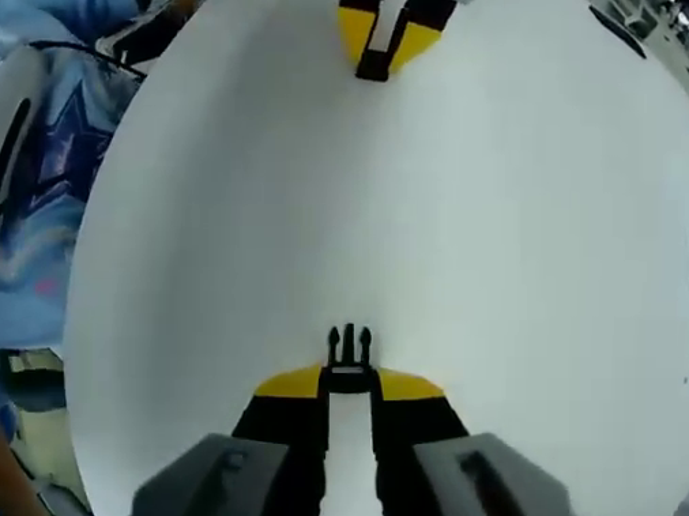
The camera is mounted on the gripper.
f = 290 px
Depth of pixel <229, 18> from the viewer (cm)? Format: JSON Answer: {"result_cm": 16.9}
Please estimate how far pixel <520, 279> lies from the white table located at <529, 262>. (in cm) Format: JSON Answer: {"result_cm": 1.2}
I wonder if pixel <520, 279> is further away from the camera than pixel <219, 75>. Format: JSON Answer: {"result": false}
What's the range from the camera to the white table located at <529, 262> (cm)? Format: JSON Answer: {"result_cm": 13.6}
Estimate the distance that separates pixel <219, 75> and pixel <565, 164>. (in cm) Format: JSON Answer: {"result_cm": 24.6}
